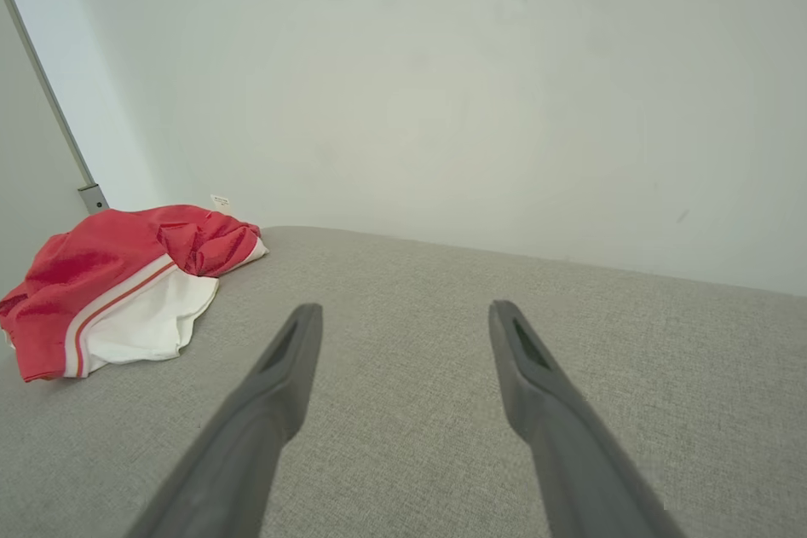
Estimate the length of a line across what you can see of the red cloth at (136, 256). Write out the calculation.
Real size ≈ 23.9 cm
Endpoints: (13, 343), (204, 210)
Size in pixels = sqrt((204 - 13)^2 + (343 - 210)^2) = 233 px
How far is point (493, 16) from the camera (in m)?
0.475
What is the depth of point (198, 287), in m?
0.420
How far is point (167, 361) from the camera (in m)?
0.333
